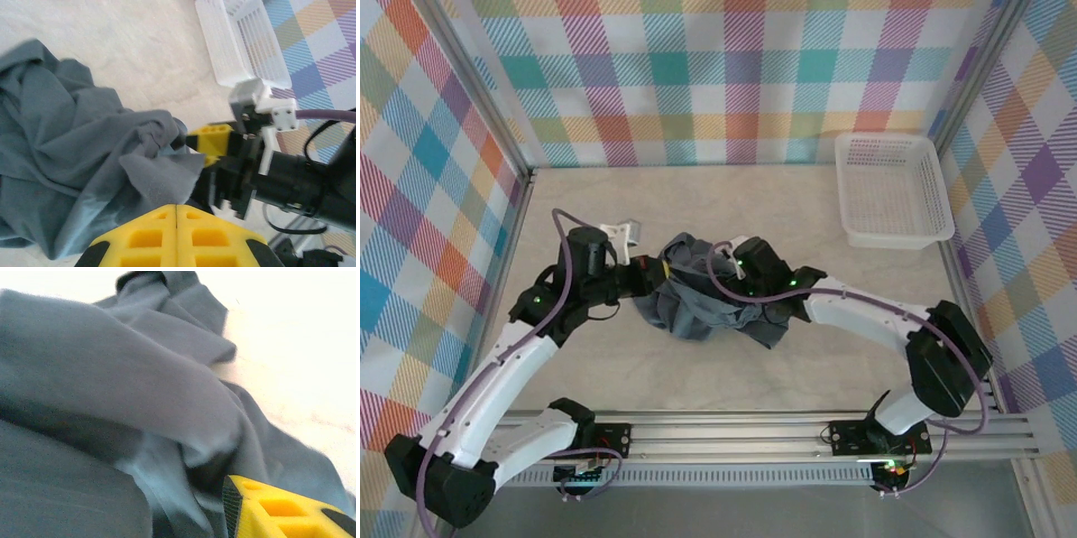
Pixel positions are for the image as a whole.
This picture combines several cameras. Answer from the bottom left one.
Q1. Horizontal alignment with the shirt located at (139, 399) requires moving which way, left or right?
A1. The shirt located at (139, 399)? left.

